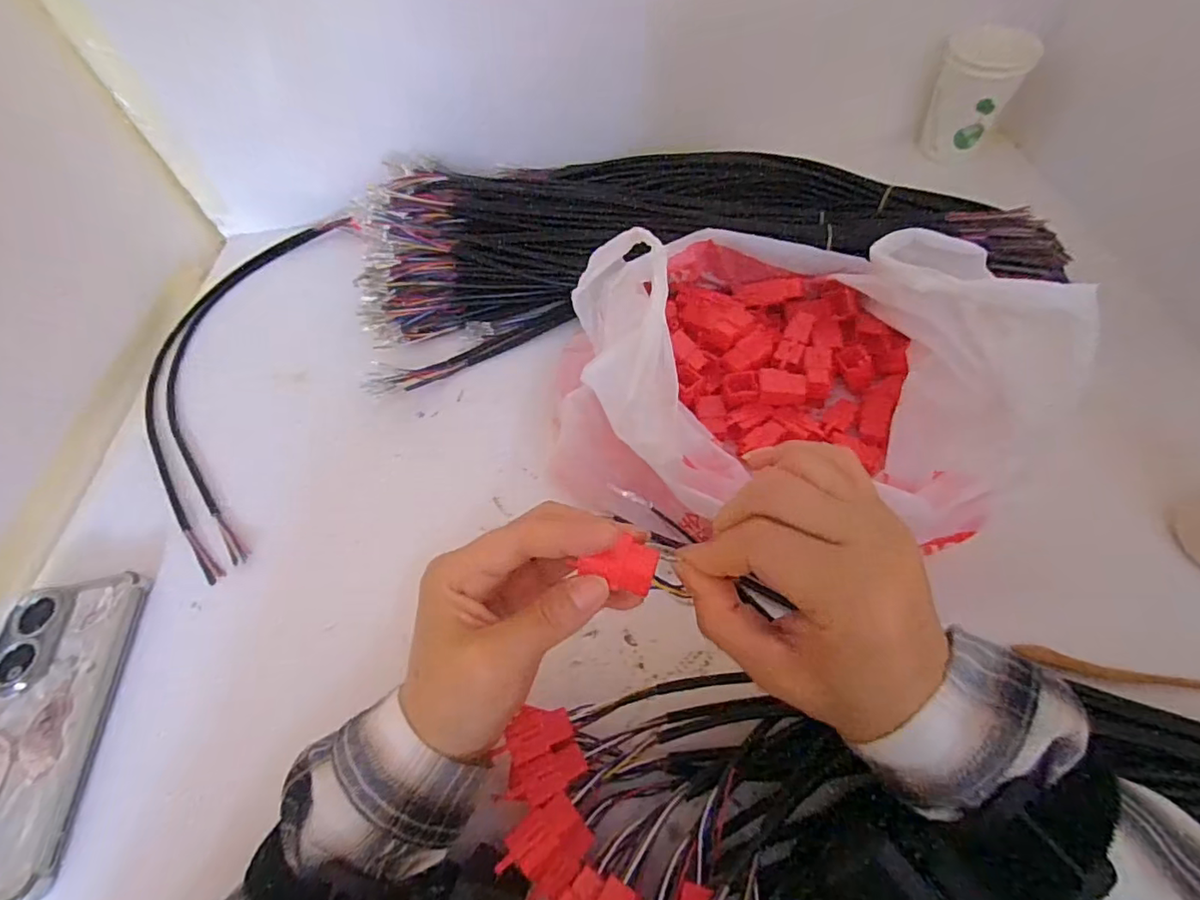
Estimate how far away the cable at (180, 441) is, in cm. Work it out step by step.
Endpoints: (328, 220), (208, 584)
Physical size ≈ 30.6 cm
Size in the image = sqrt((328 - 208)^2 + (584 - 220)^2) = 383 px
Focal length ≈ 550 px
Distance from the camera = focal length * physical size / size in the image = 550 * 30.6 / 383 = 43.9 cm
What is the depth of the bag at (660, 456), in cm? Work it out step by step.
Endpoints: (563, 357), (1085, 388)
Physical size ≈ 31.6 cm
Size in the image = sqrt((1085 - 563)^2 + (388 - 357)^2) = 523 px
Distance from the camera = focal length * physical size / size in the image = 550 * 31.6 / 523 = 33.2 cm
